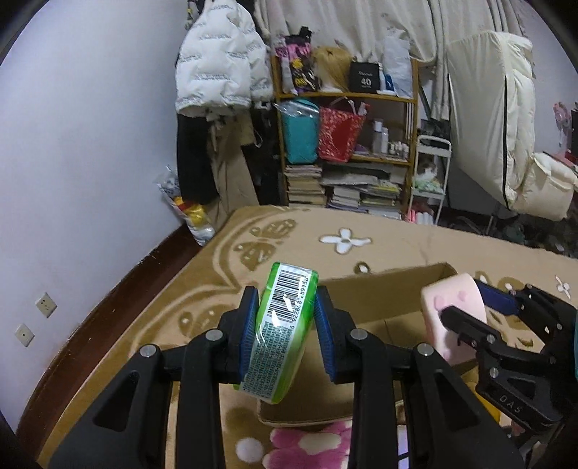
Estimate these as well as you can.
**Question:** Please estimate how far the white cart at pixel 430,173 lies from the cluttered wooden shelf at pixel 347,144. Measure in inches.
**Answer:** 19.0 inches

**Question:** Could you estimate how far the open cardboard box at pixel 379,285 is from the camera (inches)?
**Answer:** 9.6 inches

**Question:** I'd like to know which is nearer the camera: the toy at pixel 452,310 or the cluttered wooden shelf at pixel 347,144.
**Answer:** the toy

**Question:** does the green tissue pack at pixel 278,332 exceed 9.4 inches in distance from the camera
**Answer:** no

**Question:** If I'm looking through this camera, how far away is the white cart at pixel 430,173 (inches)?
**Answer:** 37.7 inches

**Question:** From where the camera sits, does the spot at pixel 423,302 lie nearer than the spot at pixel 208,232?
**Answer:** yes

